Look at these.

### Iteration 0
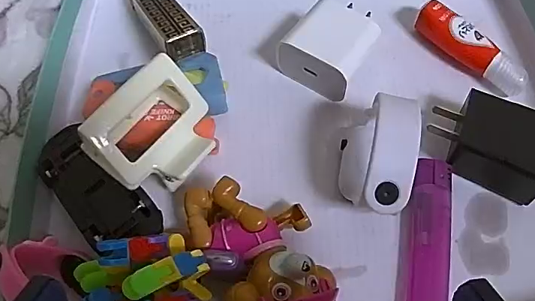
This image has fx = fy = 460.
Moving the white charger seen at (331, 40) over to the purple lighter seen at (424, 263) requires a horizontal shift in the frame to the right.

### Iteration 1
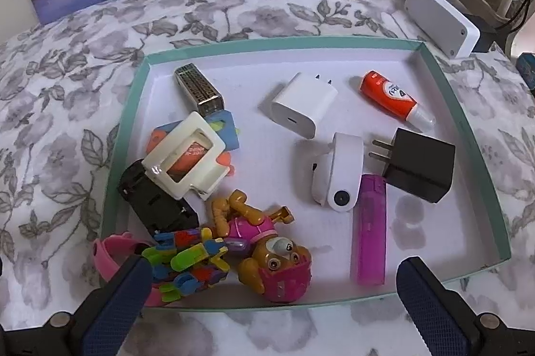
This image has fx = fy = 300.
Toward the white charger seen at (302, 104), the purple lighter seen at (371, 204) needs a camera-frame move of 0.046 metres to the left, 0.073 metres up and 0.022 metres forward.
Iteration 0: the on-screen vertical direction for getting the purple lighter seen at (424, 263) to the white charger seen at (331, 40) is up
